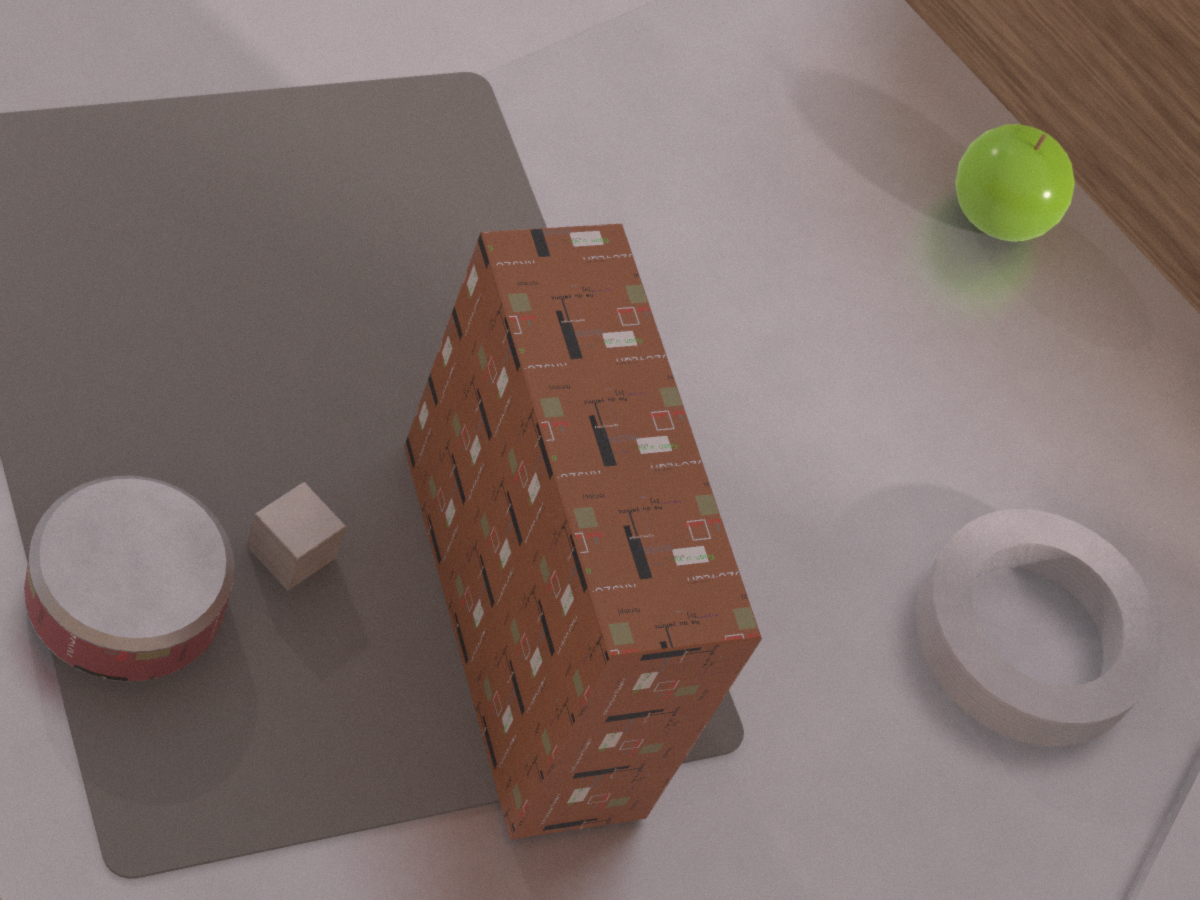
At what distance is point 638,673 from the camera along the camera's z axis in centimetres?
94.5

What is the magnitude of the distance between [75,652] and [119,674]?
0.021 metres

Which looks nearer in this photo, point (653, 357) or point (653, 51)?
point (653, 357)

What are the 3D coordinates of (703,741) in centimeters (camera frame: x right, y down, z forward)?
(4.6, 12.9, 110.8)

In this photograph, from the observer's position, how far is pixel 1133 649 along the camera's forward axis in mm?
1169

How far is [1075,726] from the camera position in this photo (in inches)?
44.92

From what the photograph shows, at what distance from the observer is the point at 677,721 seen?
99.5cm

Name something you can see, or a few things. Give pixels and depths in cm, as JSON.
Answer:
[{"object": "box", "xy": [574, 531], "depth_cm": 95.2}, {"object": "cube", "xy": [295, 536], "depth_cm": 107.8}]

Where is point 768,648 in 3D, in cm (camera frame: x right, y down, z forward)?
(7.7, 9.1, 114.6)

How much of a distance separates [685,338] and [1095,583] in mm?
231

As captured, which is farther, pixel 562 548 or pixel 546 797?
pixel 546 797

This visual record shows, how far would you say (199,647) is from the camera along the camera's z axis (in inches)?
41.43

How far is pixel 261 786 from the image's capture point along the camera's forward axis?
40.98 inches

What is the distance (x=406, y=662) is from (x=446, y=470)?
3.36 inches

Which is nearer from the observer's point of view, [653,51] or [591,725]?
[591,725]

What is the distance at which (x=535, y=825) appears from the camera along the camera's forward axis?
105.0 centimetres

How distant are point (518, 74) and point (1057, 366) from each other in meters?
0.316

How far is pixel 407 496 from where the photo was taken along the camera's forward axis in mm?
1138
